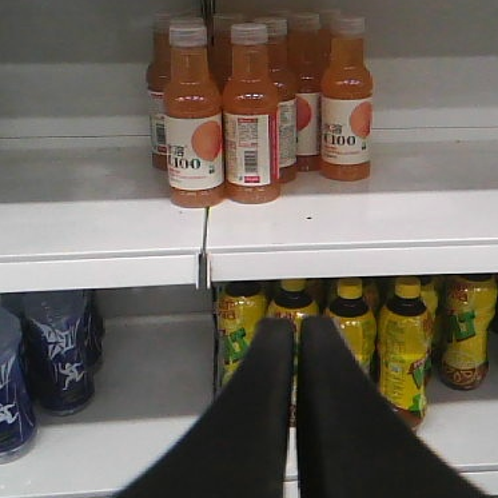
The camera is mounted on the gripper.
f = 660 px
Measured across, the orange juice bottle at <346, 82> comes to 0.06 meters.
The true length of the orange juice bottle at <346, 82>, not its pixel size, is 0.20 meters.
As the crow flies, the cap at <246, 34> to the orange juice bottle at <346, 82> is 0.15 meters.
